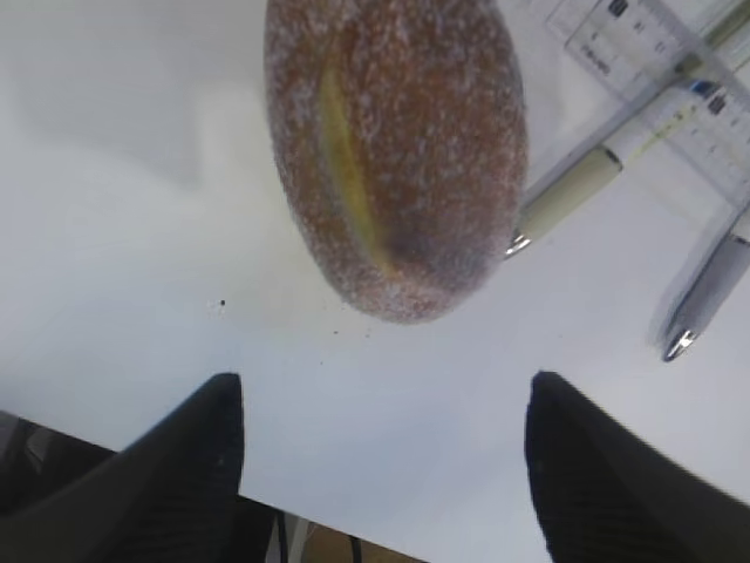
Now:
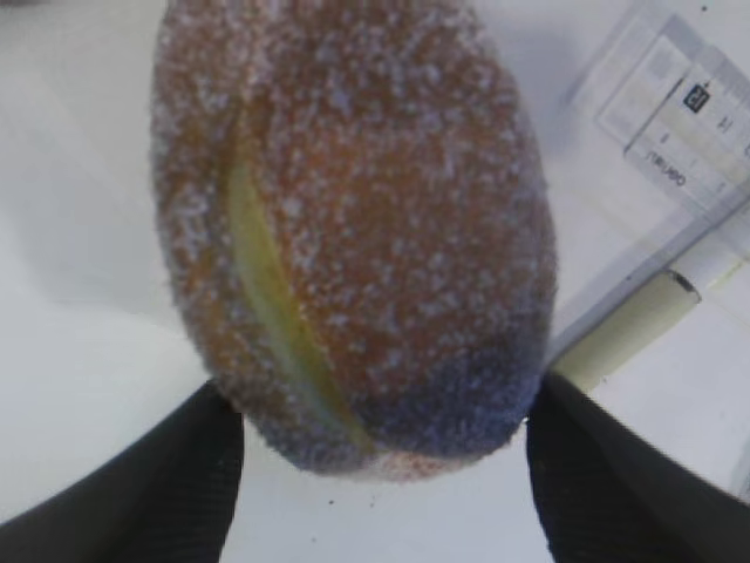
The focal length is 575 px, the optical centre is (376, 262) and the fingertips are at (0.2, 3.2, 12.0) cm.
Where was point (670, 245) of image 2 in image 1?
[603, 127]
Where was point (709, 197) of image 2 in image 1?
[628, 84]
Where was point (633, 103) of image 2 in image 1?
[571, 13]
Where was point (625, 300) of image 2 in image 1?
[566, 172]
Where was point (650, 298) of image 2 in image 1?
[585, 169]
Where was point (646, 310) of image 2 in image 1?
[582, 177]
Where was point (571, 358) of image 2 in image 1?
[526, 217]
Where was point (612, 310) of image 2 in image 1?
[556, 177]
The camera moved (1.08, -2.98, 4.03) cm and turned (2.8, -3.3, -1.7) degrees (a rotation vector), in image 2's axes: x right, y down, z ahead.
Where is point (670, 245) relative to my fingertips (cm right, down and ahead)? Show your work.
In image 1: (603, 127)
Lens distortion: small
With the camera's turn undone = (603, 127) rotated by (-2.8, 3.3, 1.7) degrees = (643, 161)
Parallax in y = 161 − 245 = -84 px
Pixels from centre = 161 − 262 = -101 px
Depth = (focal length × move down − pixels from centre × move ahead) ÷ parallax = (575 × (-2.98) − (-101) × 4.03) ÷ (-84) = (-1713.5 − (-407.03)) ÷ (-84) = -1306.47 ÷ (-84) = 15.6 cm
Right of the camera = (x − centre x) × depth ÷ focal length = (670 − 376) × 15.6 ÷ 575 = 8.0 cm
Down from the camera = (y − centre y) × depth ÷ focal length = (245 − 262) × 15.6 ÷ 575 = -0.5 cm
From the fingertips = (right, down, depth) − fingertips = (8.0, -0.5, 15.6) − (0.2, 3.2, 12.0) = (7.8, -3.7, 3.6) cm
If I closed now, would that point be between the fingertips? no
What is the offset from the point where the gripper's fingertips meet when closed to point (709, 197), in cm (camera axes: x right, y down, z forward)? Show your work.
In image 1: (628, 84)
Lens distortion: small
With the camera's turn undone = (628, 84) rotated by (-2.8, 3.3, 1.7) degrees = (670, 118)
Parallax in y = 118 − 197 = -79 px
Pixels from centre = 118 − 262 = -144 px
Depth = (focal length × move down − pixels from centre × move ahead) ÷ parallax = (575 × (-2.98) − (-144) × 4.03) ÷ (-79) = (-1713.5 − (-580.32)) ÷ (-79) = -1133.18 ÷ (-79) = 14.3 cm
Right of the camera = (x − centre x) × depth ÷ focal length = (709 − 376) × 14.3 ÷ 575 = 8.3 cm
Down from the camera = (y − centre y) × depth ÷ focal length = (197 − 262) × 14.3 ÷ 575 = -1.6 cm
From the fingertips = (right, down, depth) − fingertips = (8.3, -1.6, 14.3) − (0.2, 3.2, 12.0) = (8.1, -4.8, 2.3) cm
If I closed now, would that point be between the fingertips? no
